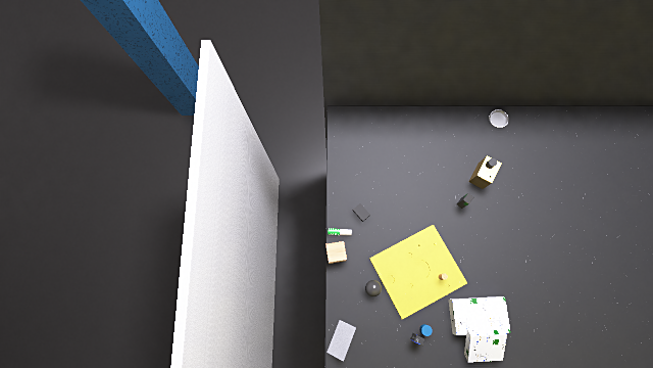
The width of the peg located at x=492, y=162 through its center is 22 millimeters.
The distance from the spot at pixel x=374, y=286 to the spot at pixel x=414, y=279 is 117 millimeters.
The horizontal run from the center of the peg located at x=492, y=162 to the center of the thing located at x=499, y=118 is 173 millimeters.
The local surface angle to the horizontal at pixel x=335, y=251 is 0°.
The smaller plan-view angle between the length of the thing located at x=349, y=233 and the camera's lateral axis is 3°.
